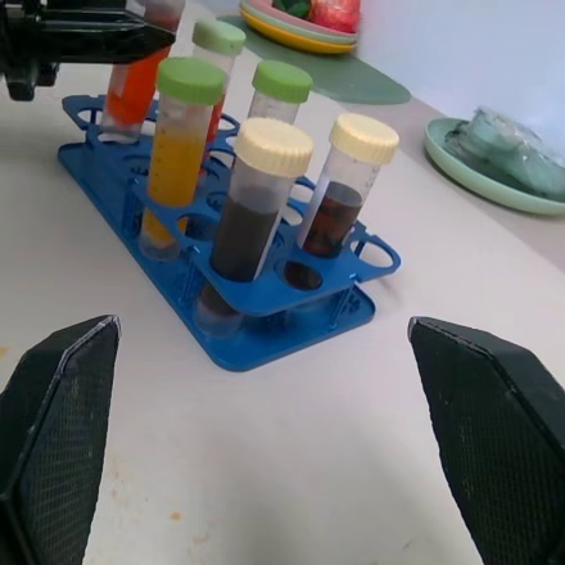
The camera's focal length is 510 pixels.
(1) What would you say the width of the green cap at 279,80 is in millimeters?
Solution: roughly 32 mm
